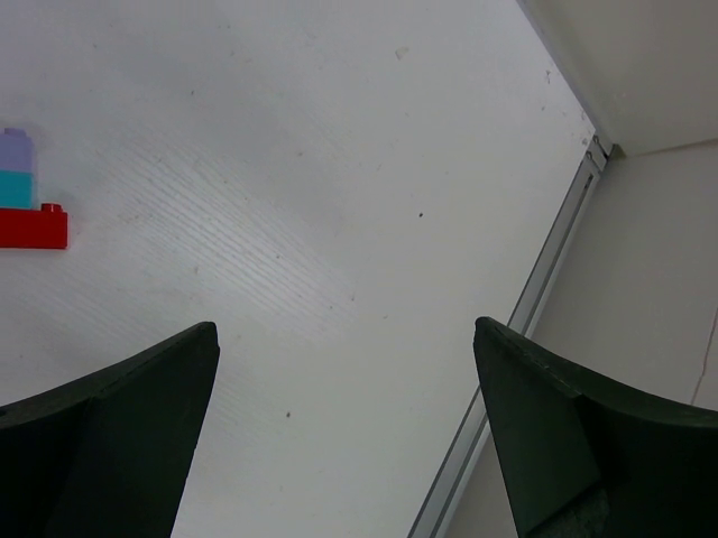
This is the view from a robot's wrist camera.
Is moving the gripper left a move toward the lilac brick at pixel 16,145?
Yes
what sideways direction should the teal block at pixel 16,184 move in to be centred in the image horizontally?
Right
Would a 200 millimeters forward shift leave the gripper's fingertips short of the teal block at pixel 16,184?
No
